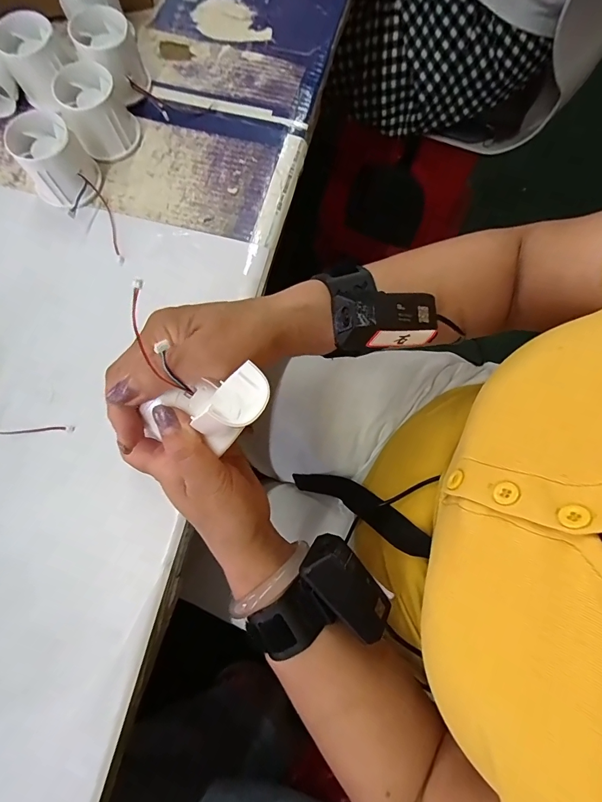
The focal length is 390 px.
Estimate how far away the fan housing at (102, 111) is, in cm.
34.8
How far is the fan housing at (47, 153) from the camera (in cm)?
33.6
